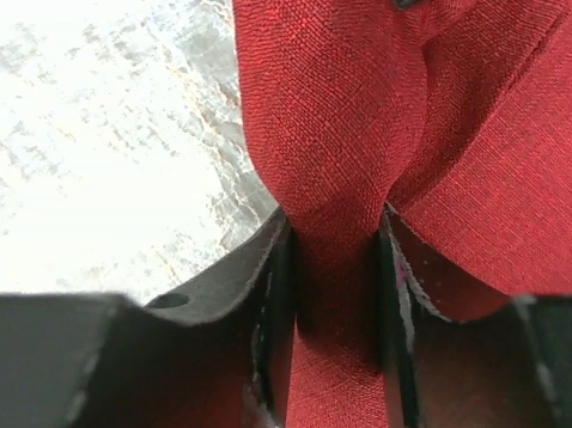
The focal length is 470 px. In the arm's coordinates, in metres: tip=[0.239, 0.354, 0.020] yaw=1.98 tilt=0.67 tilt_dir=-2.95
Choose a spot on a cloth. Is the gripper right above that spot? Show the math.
Cloth: at (536, 112)
Where the gripper would land: (335, 212)
Error right in the image ~ 0.071 m
Error up in the image ~ 0.029 m
Image right, in the arm's axes = (cos(yaw), sin(yaw)) = (cos(1.98), sin(1.98)) = (-0.398, 0.917)
Image up, in the arm's axes = (-sin(yaw), cos(yaw)) = (-0.917, -0.398)
Move = error right * image right + error up * image up = 0.071 * (-0.398, 0.917) + 0.029 * (-0.917, -0.398) = (-0.055, 0.054) m
Target = tip + move = (0.239, 0.354) + (-0.055, 0.054) = (0.184, 0.408) m
Length of the move = sqrt((-0.055)**2 + 0.054**2) = 0.077 m
Lined up (within 0.02 m)? 0.077 >= 0.02, so no
